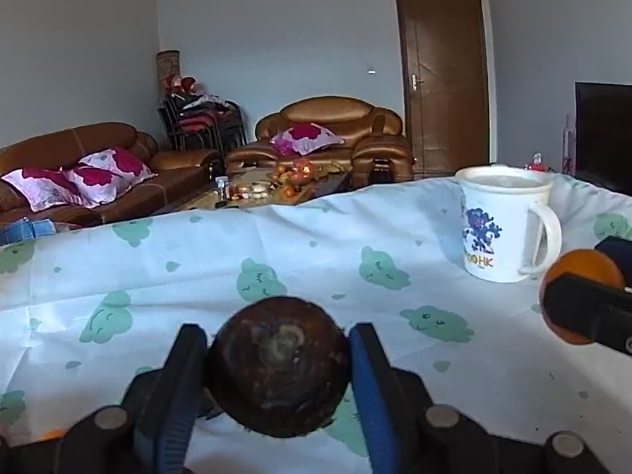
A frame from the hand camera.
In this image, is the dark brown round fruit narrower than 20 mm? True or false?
False.
